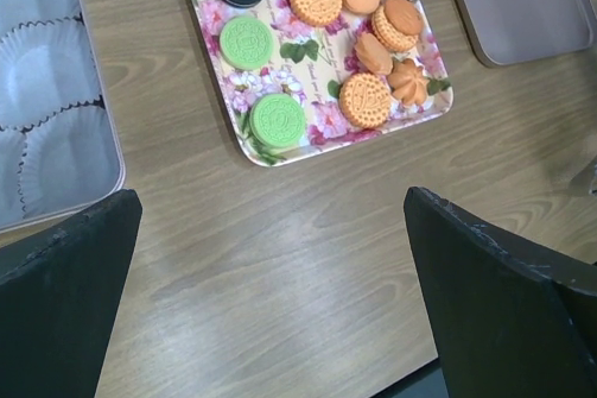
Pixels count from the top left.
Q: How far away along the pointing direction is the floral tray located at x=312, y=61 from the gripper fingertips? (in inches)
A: 8.9
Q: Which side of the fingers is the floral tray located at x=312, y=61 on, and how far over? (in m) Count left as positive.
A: -0.034
